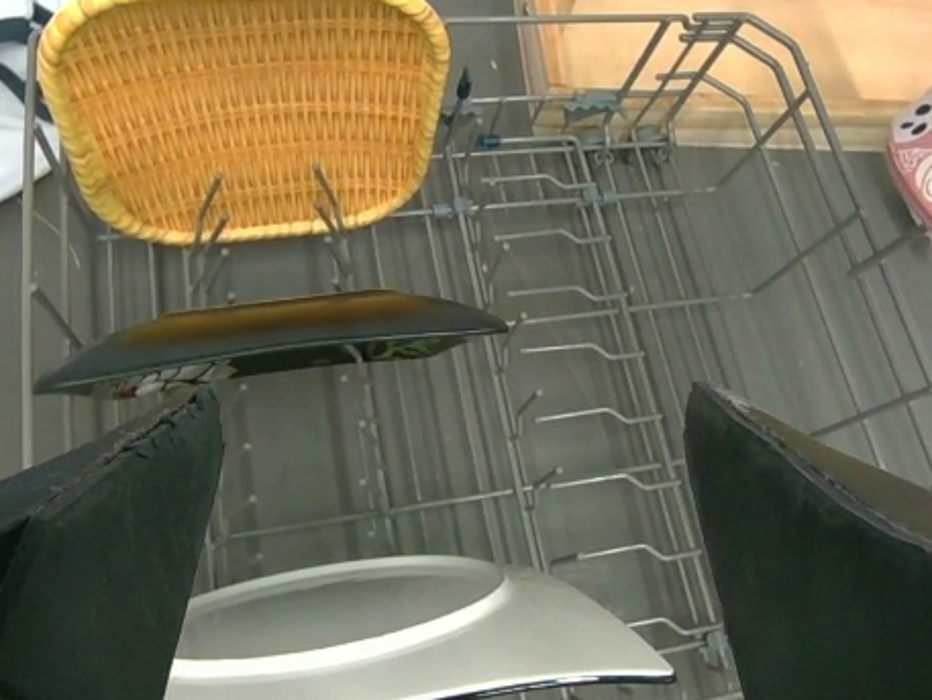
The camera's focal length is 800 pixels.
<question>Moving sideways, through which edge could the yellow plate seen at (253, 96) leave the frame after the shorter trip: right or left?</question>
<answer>left</answer>
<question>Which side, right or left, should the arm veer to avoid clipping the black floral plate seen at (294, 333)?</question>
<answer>right</answer>
